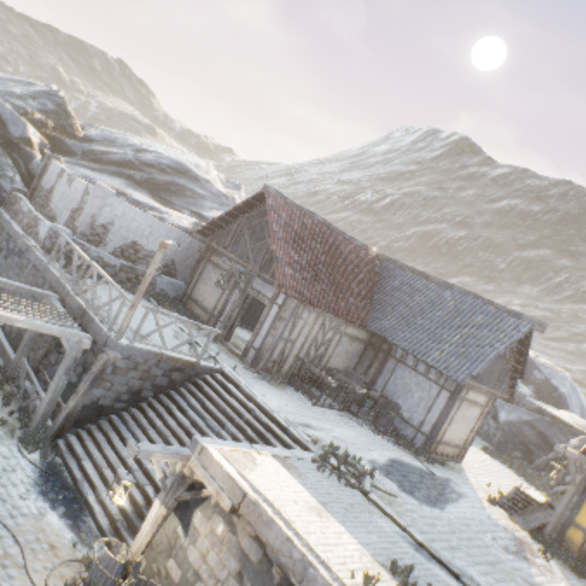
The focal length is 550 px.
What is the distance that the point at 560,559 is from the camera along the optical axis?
17103mm

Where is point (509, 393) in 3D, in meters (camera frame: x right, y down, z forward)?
(8.32, 3.88, 23.12)

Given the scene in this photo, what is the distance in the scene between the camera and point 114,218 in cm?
2091

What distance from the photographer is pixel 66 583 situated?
10.2 m

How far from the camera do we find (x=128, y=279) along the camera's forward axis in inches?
848

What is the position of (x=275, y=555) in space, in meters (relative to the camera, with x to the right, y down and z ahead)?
(-0.35, 4.40, 9.56)

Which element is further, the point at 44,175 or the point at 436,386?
the point at 44,175

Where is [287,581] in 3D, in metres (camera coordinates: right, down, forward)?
(-0.15, 4.77, 9.49)

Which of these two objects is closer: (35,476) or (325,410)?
(35,476)

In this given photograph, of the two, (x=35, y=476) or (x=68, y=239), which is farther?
(x=68, y=239)

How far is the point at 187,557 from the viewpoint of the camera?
35.1 feet

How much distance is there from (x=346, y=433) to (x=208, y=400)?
467cm

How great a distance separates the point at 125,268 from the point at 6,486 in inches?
423

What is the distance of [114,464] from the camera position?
547 inches

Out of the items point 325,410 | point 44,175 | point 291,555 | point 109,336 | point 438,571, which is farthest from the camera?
point 44,175

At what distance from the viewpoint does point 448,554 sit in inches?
508

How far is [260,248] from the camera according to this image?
20502 millimetres

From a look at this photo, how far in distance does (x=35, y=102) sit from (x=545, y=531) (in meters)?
32.5

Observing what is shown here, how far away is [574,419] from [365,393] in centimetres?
2228

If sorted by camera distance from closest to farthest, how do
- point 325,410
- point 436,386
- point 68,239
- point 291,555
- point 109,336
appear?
1. point 291,555
2. point 109,336
3. point 68,239
4. point 325,410
5. point 436,386

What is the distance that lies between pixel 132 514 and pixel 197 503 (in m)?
2.57

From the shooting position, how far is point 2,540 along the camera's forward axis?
34.5 ft

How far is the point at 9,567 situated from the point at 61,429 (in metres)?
4.84
